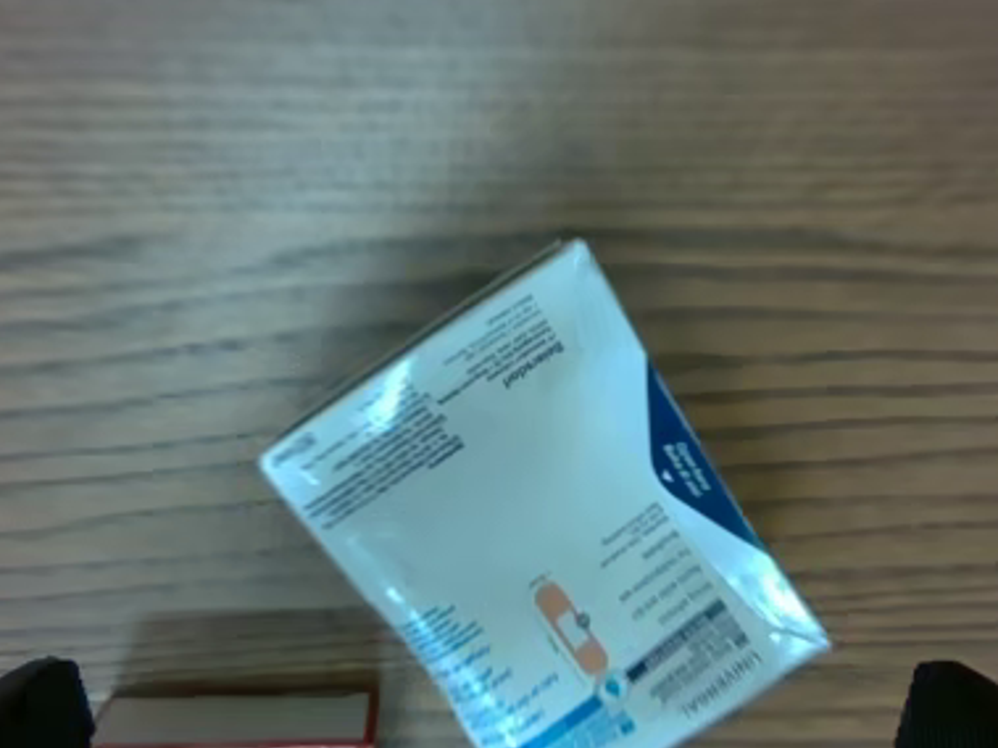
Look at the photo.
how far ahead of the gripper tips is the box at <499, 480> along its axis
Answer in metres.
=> 0.081
